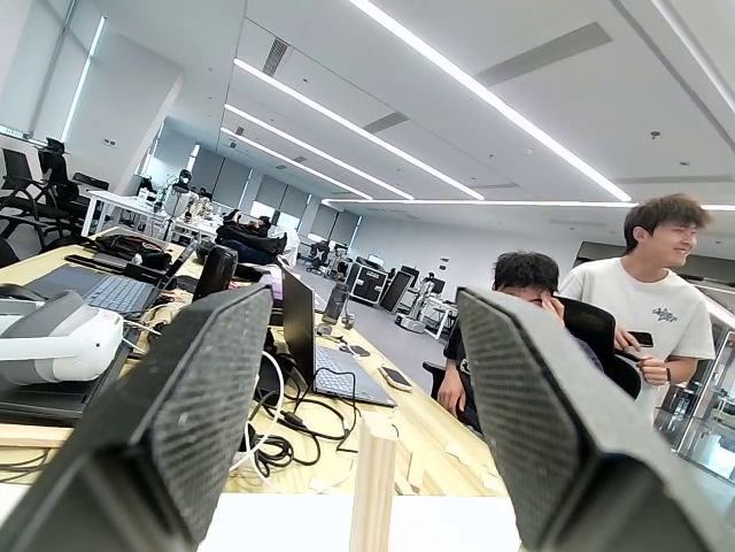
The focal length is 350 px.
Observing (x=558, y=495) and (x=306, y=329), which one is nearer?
(x=558, y=495)

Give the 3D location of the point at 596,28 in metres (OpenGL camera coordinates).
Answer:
(1.249, 1.394, -1.864)

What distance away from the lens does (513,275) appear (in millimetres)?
1063

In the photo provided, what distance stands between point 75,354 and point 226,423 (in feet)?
1.71

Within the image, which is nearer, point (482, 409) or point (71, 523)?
point (71, 523)

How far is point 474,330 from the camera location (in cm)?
8.6

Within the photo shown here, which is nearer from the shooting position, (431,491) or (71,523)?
(71,523)

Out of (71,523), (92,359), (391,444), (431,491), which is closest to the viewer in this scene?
(71,523)

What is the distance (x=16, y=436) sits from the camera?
15.10 inches

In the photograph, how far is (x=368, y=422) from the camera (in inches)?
9.27

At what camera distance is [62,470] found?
4.3 centimetres

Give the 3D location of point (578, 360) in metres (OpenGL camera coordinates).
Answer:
(0.038, -0.013, -0.062)

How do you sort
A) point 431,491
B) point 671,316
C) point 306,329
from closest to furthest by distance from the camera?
point 431,491, point 306,329, point 671,316

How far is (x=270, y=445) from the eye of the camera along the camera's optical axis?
56.2 centimetres

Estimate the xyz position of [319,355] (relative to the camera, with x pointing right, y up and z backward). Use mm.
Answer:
(-145, -217, -1086)

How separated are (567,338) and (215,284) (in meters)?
1.12

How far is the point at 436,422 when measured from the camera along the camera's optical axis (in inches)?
36.17

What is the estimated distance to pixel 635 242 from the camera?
1203mm

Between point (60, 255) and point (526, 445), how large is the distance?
1491 millimetres

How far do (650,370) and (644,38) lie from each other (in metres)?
1.81

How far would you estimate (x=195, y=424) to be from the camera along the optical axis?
0.06 m

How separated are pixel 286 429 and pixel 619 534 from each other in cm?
65.4

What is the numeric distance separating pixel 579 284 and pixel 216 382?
1.51 m
